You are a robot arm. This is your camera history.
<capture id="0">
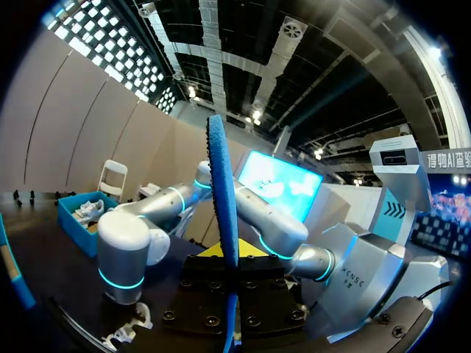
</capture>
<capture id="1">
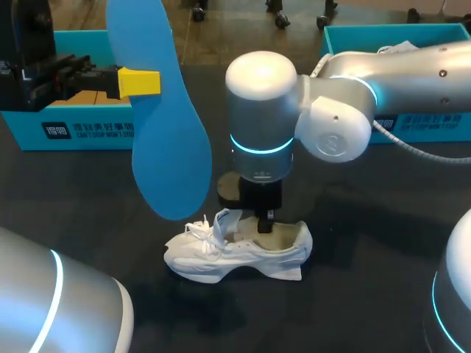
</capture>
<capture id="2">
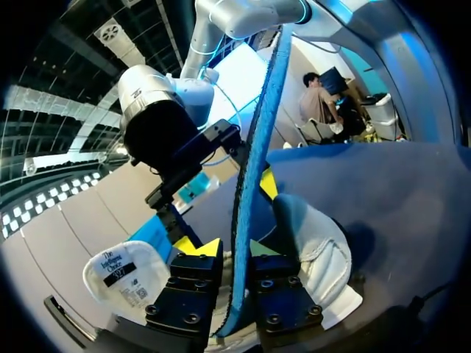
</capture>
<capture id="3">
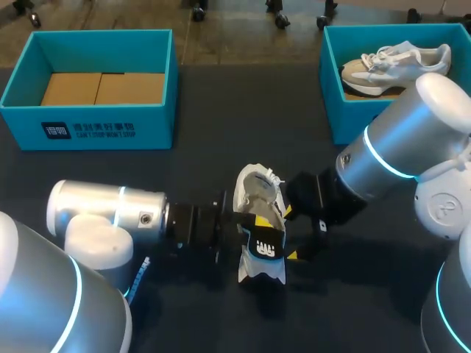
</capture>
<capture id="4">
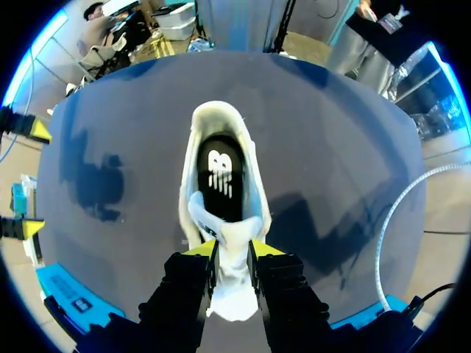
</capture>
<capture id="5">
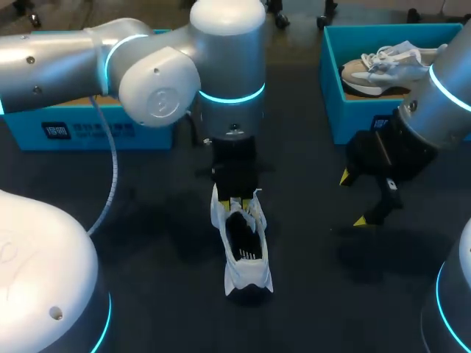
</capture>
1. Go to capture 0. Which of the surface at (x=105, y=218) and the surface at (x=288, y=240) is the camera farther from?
The surface at (x=288, y=240)
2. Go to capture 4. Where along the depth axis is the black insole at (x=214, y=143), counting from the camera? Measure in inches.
7.7 inches
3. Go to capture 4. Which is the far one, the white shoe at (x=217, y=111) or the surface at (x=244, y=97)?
The surface at (x=244, y=97)
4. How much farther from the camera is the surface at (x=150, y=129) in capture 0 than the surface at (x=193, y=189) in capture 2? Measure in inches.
27.0 inches
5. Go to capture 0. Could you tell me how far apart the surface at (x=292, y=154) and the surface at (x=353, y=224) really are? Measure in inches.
315.4 inches
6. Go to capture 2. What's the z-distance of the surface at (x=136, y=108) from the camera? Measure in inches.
4.0 inches
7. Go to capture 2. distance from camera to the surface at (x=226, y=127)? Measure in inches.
6.3 inches
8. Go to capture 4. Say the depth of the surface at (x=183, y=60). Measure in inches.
10.7 inches
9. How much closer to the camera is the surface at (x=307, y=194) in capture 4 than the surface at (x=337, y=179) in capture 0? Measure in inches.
277.8 inches
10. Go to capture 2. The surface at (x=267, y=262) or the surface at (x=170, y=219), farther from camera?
The surface at (x=170, y=219)
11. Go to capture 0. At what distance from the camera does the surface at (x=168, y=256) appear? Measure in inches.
31.0 inches
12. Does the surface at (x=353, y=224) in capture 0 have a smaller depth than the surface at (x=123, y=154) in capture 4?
No
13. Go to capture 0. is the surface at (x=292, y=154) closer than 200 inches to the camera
No
